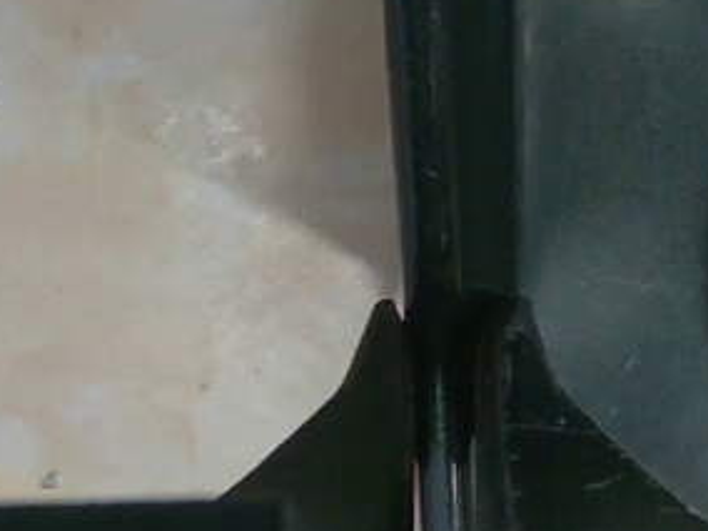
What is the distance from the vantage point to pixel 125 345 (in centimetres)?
16.5

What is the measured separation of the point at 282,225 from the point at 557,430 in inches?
2.38

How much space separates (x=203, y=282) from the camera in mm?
158

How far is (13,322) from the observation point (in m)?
0.16

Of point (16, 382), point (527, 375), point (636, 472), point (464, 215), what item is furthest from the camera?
point (16, 382)

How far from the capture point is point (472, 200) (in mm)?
147

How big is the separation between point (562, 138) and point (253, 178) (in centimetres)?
4.2

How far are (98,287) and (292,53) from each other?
0.05 m

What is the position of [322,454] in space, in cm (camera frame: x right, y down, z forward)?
(-0.2, 1.7, 9.7)

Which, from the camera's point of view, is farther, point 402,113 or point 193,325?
point 193,325

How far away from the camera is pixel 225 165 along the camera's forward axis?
5.78 inches

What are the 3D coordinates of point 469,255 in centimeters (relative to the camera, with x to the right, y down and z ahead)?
(1.6, -0.2, 15.1)

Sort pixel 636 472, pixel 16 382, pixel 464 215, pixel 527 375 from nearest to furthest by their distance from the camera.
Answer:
pixel 636 472, pixel 527 375, pixel 464 215, pixel 16 382

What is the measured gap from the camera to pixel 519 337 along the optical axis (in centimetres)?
13.5

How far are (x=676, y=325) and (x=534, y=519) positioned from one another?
8.2 cm

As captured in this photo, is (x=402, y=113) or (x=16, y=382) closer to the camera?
(x=402, y=113)

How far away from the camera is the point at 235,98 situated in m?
0.14

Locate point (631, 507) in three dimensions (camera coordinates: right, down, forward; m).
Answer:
(0.022, 0.019, 0.085)

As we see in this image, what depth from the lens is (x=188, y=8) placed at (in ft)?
0.44

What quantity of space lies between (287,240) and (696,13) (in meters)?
0.06

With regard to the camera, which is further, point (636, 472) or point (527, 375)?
point (527, 375)

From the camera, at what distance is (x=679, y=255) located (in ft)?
0.49
